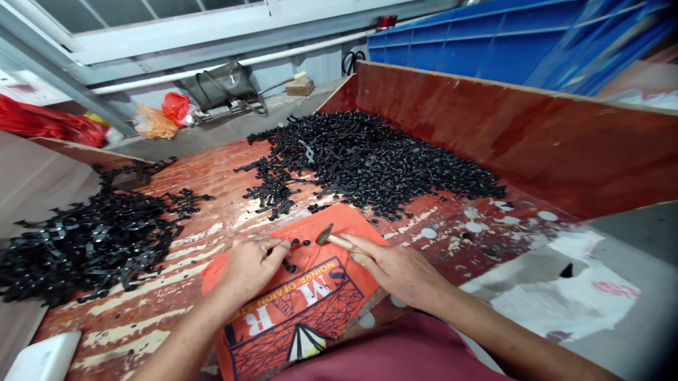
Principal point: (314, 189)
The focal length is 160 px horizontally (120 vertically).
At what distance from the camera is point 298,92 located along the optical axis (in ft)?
2.045

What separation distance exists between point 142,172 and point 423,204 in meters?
0.898

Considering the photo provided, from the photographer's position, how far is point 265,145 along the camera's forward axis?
2.074 feet

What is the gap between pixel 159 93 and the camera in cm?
56.9

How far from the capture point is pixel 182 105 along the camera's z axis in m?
0.523

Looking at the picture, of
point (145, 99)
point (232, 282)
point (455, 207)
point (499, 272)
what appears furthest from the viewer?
point (145, 99)

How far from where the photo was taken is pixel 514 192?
1.227ft

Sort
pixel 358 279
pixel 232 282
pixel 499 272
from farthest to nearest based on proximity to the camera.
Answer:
1. pixel 499 272
2. pixel 358 279
3. pixel 232 282

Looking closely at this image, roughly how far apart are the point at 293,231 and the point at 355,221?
0.448 feet

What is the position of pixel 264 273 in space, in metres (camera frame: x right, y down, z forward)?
(-0.067, 0.148, 0.219)

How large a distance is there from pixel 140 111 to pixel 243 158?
323mm

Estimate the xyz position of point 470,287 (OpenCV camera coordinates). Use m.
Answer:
(0.461, 0.388, 0.486)

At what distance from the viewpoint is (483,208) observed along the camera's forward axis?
1.178ft

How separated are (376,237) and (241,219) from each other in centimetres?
32.4

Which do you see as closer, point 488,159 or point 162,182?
point 488,159

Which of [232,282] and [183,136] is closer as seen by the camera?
[232,282]

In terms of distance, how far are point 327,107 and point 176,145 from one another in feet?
2.049

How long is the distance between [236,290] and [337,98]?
0.829m

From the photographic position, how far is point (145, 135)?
0.555 metres

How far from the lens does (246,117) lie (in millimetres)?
626

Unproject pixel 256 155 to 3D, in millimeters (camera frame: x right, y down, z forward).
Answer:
(-217, -165, 606)

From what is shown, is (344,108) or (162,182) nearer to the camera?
(162,182)

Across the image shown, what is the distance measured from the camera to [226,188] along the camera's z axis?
1.672 ft
